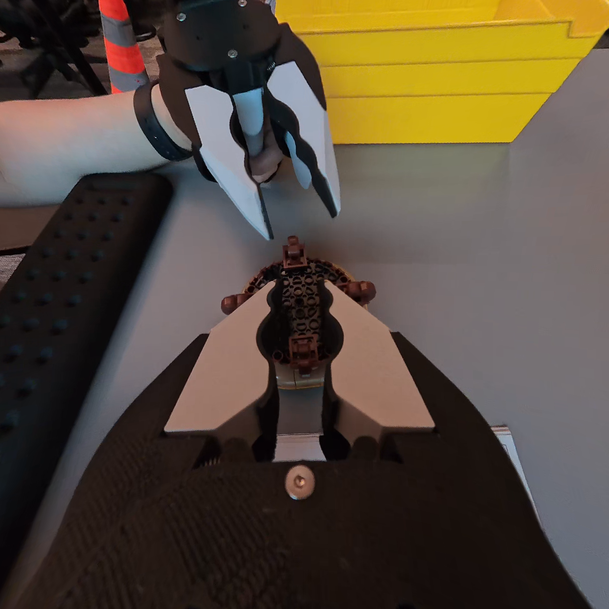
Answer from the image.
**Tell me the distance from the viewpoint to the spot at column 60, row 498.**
The camera is 16.1 centimeters from the spot at column 60, row 498.

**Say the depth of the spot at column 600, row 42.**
It's roughly 172.9 centimeters from the lens.

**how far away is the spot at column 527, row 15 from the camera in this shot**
About 27.4 centimeters.

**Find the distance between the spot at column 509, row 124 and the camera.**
It's roughly 26.7 centimeters from the lens.

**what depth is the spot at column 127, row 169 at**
Around 26.9 centimeters.

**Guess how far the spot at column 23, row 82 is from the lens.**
Somewhere near 167.5 centimeters.

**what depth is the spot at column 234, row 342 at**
Estimated at 9.1 centimeters.

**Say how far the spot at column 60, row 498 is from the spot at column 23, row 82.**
Roughly 276.3 centimeters in a straight line.

